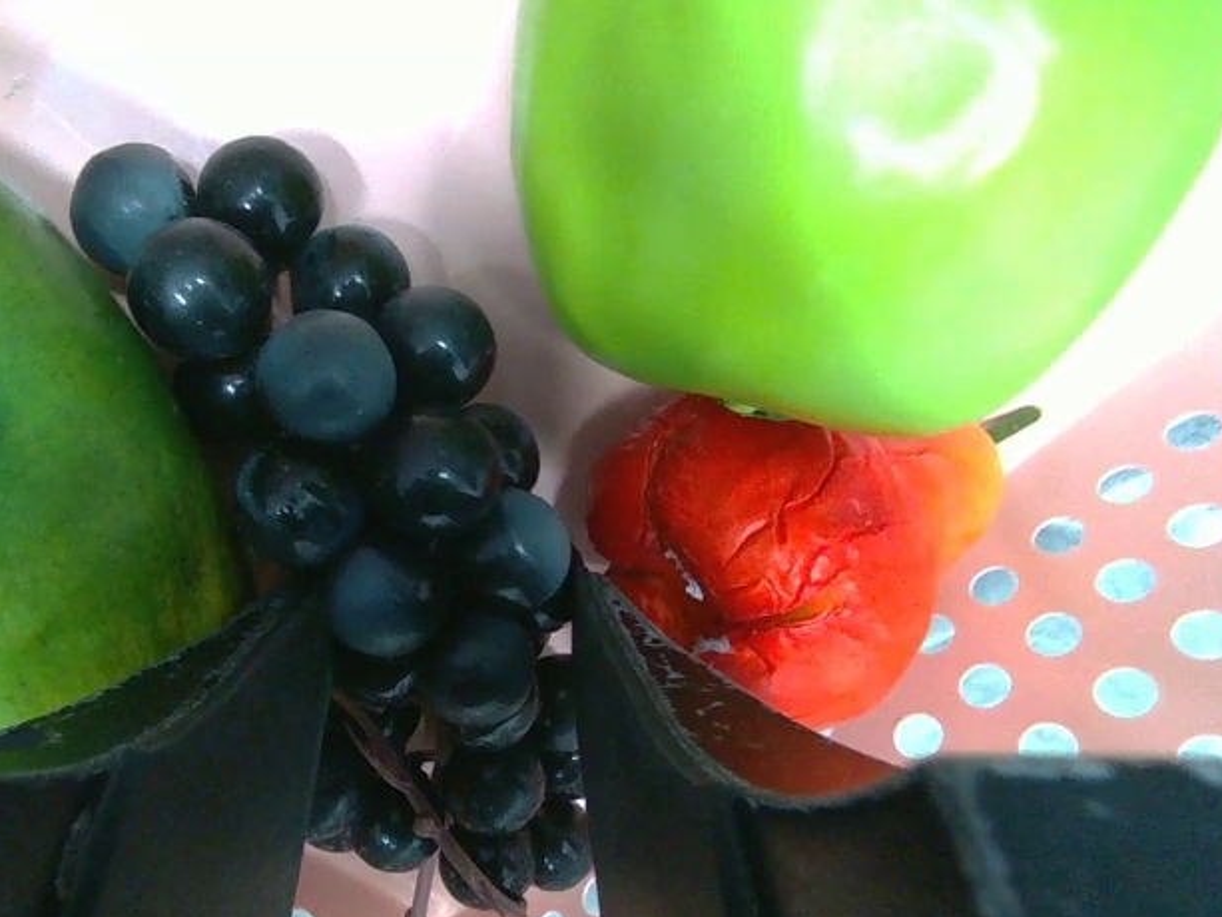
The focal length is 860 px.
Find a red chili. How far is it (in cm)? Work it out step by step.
Pixel: (782, 533)
Endpoints: (634, 431), (933, 599)
Size in the image = √((933 − 634)² + (599 − 431)²) = 343 px
Real size ≈ 5.3 cm
Depth = focal length × real size / size in the image = 860 × 5.3 / 343 = 13.3 cm
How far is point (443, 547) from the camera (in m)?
0.117
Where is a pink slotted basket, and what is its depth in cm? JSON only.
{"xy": [1129, 636], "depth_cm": 14.0}
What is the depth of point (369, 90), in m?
0.131
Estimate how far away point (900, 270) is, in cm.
8.2
